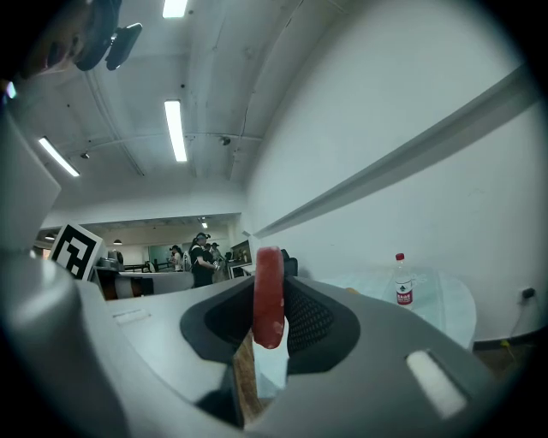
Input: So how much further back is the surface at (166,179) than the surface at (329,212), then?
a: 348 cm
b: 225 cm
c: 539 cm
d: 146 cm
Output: d: 146 cm
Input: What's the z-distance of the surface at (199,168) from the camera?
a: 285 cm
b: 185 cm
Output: a: 285 cm
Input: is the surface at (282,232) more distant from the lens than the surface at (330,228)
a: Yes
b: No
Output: a: Yes
